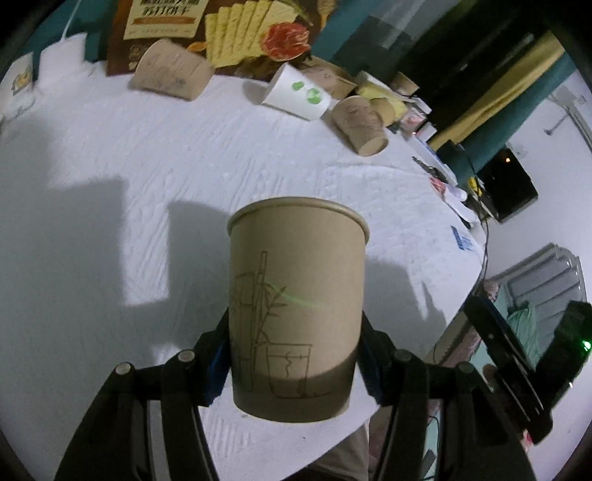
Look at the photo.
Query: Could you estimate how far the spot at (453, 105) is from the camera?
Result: 0.709 metres
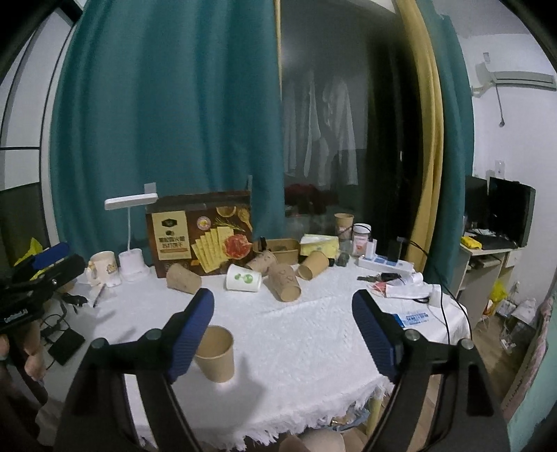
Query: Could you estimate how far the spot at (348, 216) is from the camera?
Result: 0.809 metres
